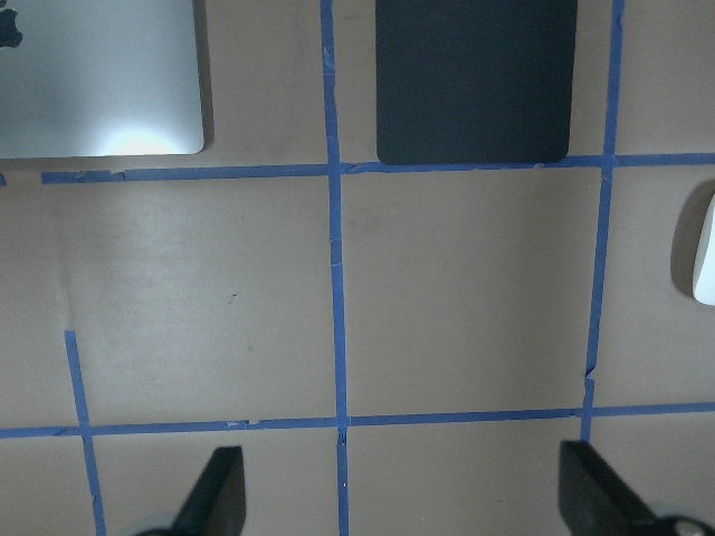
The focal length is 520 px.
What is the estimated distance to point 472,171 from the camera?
1.480ft

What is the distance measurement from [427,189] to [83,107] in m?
0.295

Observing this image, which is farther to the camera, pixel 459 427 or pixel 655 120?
pixel 459 427

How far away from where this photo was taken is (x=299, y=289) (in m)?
0.471

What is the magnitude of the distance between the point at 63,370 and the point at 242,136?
27.6 cm

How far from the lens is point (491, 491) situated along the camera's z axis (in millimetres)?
523

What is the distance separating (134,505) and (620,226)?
0.537 m

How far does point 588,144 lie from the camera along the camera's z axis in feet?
1.470

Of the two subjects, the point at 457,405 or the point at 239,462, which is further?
the point at 457,405

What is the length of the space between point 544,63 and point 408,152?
0.134 meters

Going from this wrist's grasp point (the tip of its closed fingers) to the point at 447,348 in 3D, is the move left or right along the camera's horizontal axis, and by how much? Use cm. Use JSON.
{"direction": "right", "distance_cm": 7.0}

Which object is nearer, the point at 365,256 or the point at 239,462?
the point at 239,462

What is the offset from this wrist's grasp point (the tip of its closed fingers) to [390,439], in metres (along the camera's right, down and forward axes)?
(0.018, 0.110, 0.347)

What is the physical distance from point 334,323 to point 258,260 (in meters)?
0.090

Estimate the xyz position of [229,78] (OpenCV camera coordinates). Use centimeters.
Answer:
(-10.8, -15.7, 42.9)

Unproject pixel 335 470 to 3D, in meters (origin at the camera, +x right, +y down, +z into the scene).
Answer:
(-0.024, 0.200, 0.514)

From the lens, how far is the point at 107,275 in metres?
0.465

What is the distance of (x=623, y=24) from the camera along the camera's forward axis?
0.427 meters

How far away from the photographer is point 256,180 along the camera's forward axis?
17.67 inches

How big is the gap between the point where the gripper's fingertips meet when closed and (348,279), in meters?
0.315

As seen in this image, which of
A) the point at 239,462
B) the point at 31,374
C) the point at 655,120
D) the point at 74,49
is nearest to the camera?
the point at 239,462

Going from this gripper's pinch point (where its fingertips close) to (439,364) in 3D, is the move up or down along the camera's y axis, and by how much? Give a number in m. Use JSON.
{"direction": "down", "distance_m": 0.034}

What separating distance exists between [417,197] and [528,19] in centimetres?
16.9

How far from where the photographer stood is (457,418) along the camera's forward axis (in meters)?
0.504

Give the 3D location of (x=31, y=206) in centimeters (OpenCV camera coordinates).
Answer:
(-28.5, -5.4, 45.0)

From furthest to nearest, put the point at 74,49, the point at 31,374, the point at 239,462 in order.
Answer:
1. the point at 31,374
2. the point at 74,49
3. the point at 239,462

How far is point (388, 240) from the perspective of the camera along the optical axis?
463 millimetres
